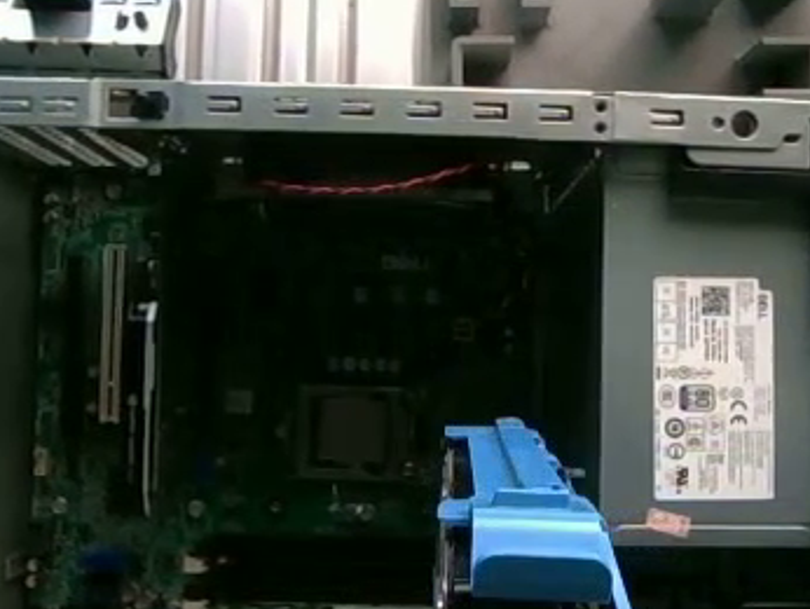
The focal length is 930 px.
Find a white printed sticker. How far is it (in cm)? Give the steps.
Position in the image: (715, 324)
Opposite edges: (714, 279), (714, 500)
Size in the image = 500 - 279 = 221 px
True size ≈ 7.7 cm
Distance from the camera = focal length · true size / size in the image = 930 · 7.7 / 221 = 32.4 cm
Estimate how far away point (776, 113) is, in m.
0.313
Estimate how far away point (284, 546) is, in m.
0.449
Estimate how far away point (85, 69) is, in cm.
34.6
